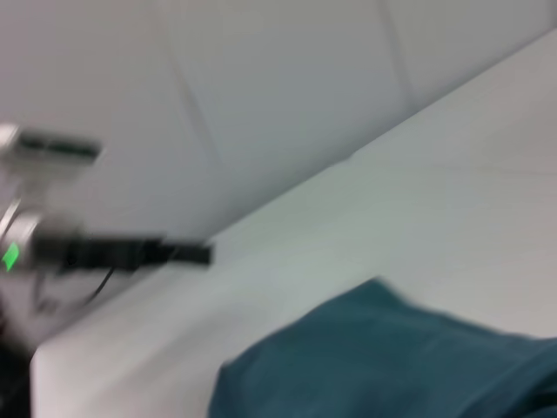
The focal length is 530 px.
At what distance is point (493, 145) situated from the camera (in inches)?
28.72

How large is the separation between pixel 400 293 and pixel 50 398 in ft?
1.42

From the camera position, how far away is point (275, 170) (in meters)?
0.97

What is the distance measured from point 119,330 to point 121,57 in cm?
42.3

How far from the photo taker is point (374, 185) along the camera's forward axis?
0.79m

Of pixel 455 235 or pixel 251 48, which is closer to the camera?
pixel 455 235

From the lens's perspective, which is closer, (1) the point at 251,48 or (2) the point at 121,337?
(2) the point at 121,337

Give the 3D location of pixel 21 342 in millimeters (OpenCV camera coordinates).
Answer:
(-403, 202, 817)

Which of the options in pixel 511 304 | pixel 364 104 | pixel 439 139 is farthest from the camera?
pixel 364 104

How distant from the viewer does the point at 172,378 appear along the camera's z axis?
21.55 inches

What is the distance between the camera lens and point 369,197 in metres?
0.75

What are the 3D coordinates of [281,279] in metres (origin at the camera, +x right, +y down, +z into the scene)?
(-0.003, 0.083, 0.641)

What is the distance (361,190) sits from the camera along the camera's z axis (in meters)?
0.79

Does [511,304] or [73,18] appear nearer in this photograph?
[511,304]

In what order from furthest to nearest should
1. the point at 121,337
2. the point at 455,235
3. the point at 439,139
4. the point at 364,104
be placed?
the point at 364,104 > the point at 439,139 > the point at 121,337 > the point at 455,235

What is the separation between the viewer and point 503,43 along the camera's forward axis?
1117 millimetres

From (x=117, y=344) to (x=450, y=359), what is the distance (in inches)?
18.03

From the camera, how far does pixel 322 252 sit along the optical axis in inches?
25.80

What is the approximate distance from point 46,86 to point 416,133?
0.60 metres

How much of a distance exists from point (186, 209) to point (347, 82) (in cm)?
38.1

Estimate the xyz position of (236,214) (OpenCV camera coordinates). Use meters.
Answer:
(-0.087, 0.007, 0.963)

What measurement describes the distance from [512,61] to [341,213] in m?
0.60

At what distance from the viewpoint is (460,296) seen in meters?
0.46
